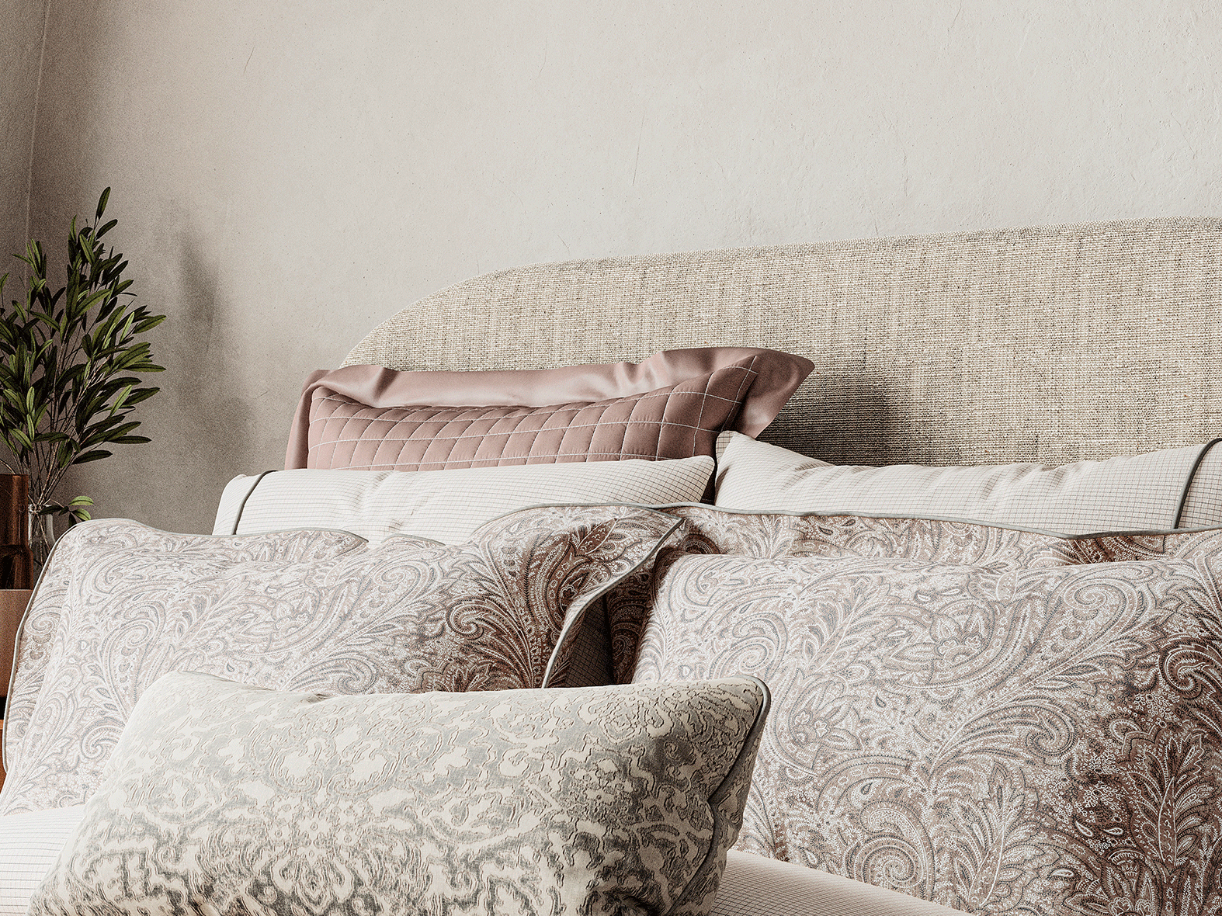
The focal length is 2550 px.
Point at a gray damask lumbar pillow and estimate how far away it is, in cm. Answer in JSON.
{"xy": [418, 830], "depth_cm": 223.1}
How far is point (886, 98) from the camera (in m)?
3.270
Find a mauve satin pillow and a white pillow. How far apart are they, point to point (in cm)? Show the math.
Mauve satin pillow: pixel (540, 412), depth ≈ 310.5 cm
White pillow: pixel (447, 496), depth ≈ 293.4 cm
Offset across the image ≈ 15.8 cm
Depth offset = 310.5 - 293.4 = 17.1 cm
Total distance = √(offset across the image² + depth offset²) = √(15.8² + 17.1²) = 23.3 cm
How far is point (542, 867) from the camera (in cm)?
218.4
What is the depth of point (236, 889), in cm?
230.1
